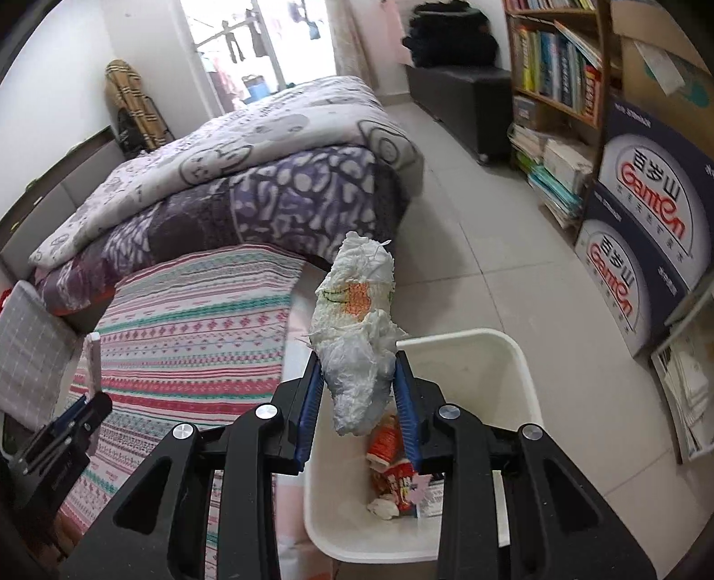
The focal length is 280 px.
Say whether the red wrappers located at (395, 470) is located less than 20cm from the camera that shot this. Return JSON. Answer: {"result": false}
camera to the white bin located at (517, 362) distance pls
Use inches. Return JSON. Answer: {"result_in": 9.6}
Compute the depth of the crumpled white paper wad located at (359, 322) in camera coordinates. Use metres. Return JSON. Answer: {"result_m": 0.114}
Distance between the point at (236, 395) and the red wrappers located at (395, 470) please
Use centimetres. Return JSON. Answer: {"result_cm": 27.3}
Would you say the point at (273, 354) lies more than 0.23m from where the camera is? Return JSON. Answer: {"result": true}
